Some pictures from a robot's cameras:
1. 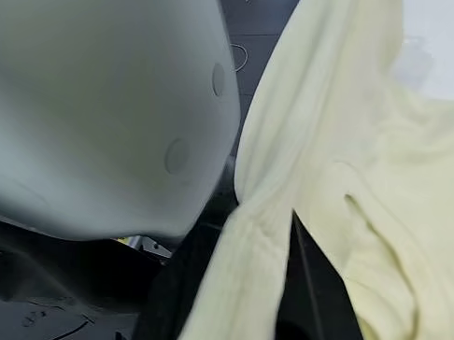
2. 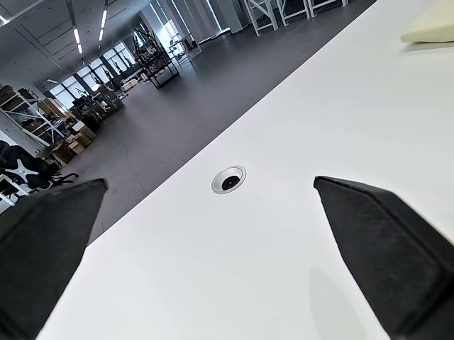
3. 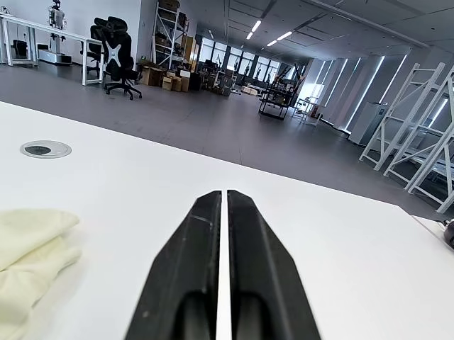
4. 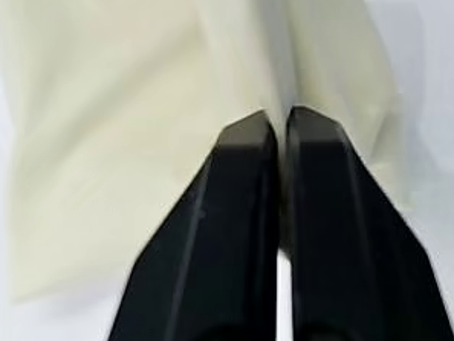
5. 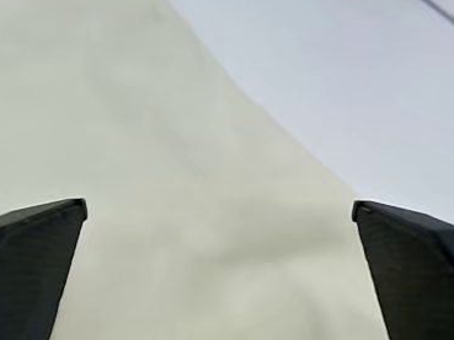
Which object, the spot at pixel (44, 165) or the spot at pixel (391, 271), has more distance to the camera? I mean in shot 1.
Looking at the spot at pixel (44, 165) and the spot at pixel (391, 271), the one further back is the spot at pixel (391, 271).
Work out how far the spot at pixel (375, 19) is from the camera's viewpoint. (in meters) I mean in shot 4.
The distance between the lens and the spot at pixel (375, 19) is 0.189 metres.
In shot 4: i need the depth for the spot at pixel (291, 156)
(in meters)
From the lens, the spot at pixel (291, 156) is about 0.075 metres away.
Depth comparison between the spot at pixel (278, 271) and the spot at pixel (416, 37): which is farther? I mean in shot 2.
Out of the spot at pixel (278, 271) and the spot at pixel (416, 37), the one further from the camera is the spot at pixel (416, 37).
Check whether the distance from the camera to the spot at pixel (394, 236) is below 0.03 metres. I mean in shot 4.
No.
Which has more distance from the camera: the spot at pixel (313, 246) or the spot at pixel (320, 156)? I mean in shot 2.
Out of the spot at pixel (320, 156) and the spot at pixel (313, 246), the one further from the camera is the spot at pixel (320, 156).
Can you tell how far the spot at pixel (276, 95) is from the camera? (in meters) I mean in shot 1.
The camera is separated from the spot at pixel (276, 95) by 0.091 metres.
